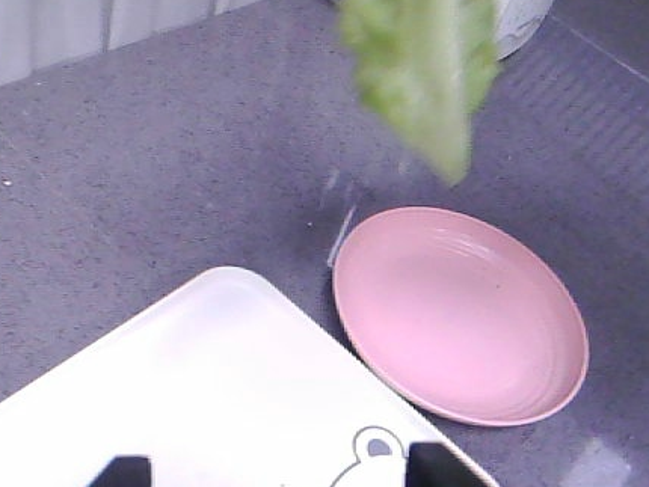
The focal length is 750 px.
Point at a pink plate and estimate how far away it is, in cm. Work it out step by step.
Location: (458, 315)
Edges: (345, 241), (575, 394)
Apparent span = sqrt((575 - 345)^2 + (394 - 241)^2) = 276 px
True span: about 19.8 cm
Depth = focal length * true span / apparent span = 750 * 19.8 / 276 = 53.8 cm
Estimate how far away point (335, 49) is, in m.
0.765
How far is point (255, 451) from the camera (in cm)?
47.2
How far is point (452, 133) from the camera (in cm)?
28.0
